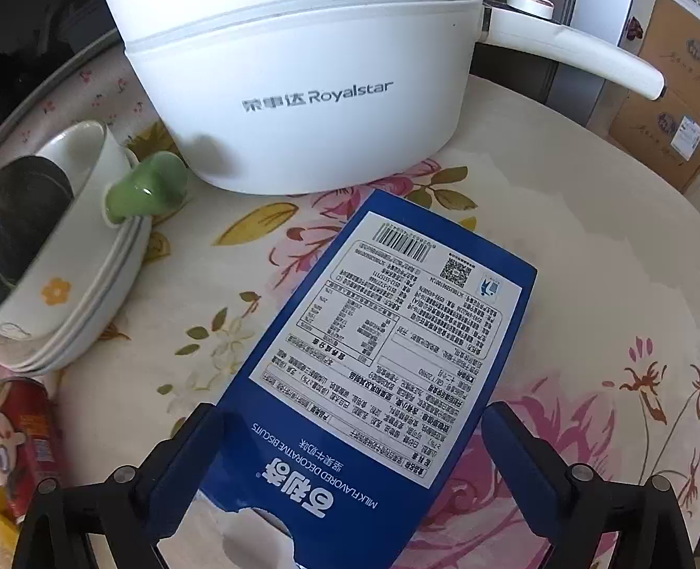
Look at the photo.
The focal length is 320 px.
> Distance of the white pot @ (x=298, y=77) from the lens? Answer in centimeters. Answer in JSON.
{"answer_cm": 10.7}
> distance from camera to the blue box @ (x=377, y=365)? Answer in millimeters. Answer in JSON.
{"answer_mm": 116}
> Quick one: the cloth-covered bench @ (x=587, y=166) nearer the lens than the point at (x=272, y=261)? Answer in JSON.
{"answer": false}
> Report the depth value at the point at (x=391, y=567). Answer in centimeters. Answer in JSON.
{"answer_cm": 9.3}
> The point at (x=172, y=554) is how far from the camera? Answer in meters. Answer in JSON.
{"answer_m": 0.095}
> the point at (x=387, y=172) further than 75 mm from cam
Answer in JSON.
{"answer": true}
